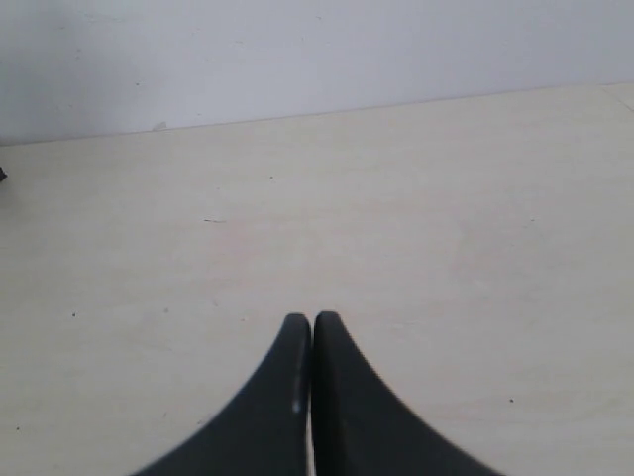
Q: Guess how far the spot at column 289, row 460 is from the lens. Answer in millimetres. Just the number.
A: 61
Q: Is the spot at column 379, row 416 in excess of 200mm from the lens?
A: no
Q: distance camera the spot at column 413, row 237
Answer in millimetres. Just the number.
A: 431
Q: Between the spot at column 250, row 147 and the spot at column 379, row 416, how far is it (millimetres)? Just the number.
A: 562
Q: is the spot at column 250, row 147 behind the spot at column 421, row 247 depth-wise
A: yes
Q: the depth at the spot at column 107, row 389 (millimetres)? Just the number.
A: 333
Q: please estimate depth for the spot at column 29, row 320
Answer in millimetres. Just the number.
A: 398
